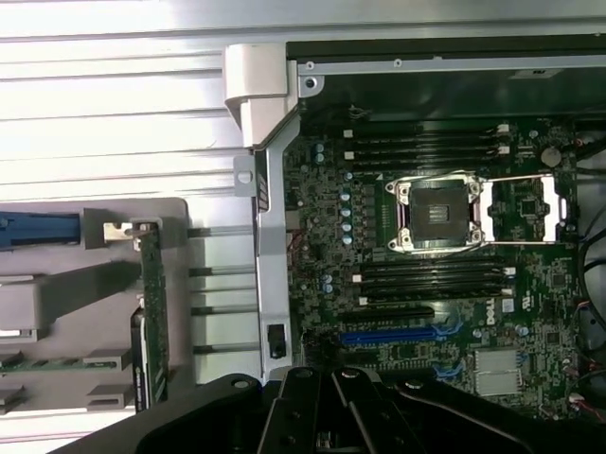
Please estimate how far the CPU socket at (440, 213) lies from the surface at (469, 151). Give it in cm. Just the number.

6.5

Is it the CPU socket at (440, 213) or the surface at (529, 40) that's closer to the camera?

surface at (529, 40)

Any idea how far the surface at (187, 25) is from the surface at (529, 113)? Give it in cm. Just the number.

34.6

